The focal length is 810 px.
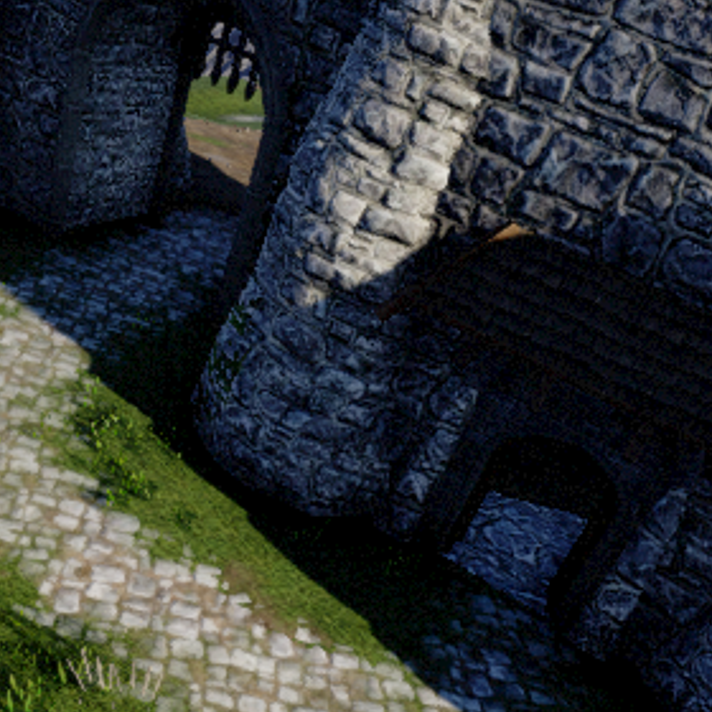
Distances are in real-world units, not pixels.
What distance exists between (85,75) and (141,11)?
196cm

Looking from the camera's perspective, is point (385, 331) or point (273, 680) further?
point (385, 331)

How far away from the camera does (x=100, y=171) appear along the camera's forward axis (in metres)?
19.7

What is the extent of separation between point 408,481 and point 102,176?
11822mm

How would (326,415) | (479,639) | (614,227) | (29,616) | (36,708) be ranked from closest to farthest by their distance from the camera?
(36,708), (29,616), (614,227), (479,639), (326,415)

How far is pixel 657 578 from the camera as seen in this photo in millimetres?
11953

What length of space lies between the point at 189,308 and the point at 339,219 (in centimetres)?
739

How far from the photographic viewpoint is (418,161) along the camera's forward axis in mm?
11364

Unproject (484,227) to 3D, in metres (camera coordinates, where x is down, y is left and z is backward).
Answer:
(-1.75, -1.70, -11.56)

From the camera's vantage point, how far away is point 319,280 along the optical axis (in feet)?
39.6

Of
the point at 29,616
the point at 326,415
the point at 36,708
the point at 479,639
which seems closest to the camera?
the point at 36,708

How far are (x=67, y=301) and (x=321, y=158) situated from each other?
292 inches

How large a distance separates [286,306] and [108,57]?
30.9 ft

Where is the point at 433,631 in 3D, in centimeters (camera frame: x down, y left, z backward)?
(395, -104, -1160)

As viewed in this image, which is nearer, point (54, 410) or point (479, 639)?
point (479, 639)

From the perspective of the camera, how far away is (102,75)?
1824 cm

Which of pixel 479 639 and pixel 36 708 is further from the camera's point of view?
pixel 479 639

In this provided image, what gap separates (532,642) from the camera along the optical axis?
39.9 feet

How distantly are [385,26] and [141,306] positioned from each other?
868cm

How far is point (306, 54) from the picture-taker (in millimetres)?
15343

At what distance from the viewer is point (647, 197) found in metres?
10.7

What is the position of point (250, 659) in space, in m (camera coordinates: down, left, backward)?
(3.83, 1.37, -9.99)

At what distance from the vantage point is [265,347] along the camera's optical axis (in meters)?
12.6
